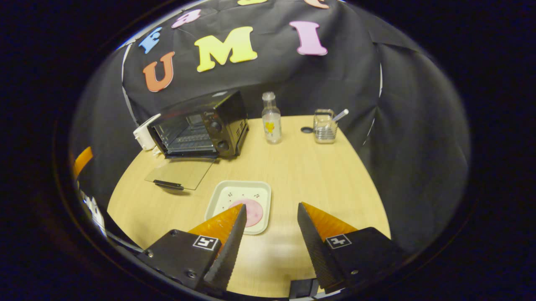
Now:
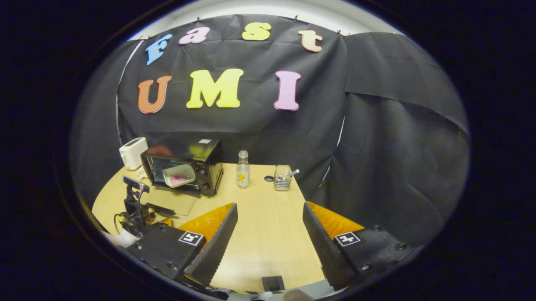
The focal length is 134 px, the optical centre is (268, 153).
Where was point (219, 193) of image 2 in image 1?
[243, 154]
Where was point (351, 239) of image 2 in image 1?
on the gripper
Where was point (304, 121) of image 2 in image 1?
[336, 67]
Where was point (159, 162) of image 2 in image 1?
[172, 130]
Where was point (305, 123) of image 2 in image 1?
[339, 69]
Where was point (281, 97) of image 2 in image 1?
[304, 43]
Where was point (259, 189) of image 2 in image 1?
[295, 143]
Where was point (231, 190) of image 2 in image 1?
[259, 148]
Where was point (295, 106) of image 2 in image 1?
[323, 51]
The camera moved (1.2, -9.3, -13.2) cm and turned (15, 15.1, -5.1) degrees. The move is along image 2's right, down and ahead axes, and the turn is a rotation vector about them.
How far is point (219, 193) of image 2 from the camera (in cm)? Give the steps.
In image 1: (243, 154)
Lens distortion: too large to triangulate
Depth by eye ~ 52.1 cm
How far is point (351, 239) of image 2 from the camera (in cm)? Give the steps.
In image 1: it moves with the camera, so can't triangulate
Depth by eye ~ 5.7 cm
